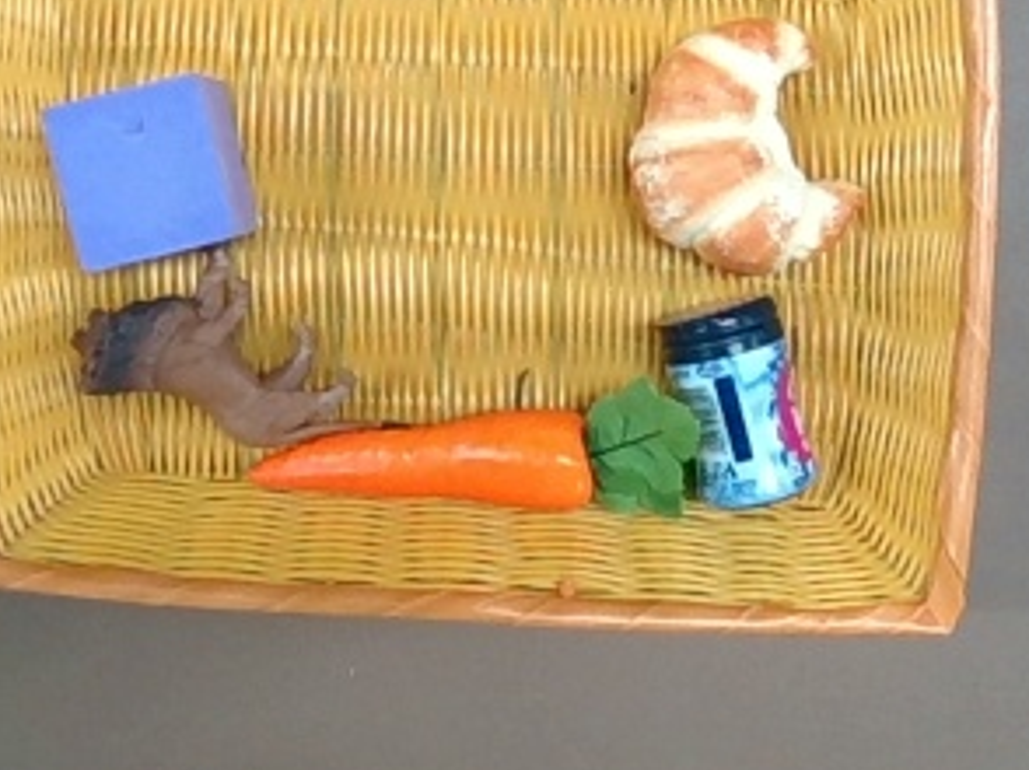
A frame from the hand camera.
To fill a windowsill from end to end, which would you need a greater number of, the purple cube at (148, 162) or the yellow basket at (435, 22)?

The purple cube

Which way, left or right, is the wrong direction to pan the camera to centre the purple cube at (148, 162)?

Right

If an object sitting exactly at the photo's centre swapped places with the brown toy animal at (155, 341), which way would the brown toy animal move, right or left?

Right

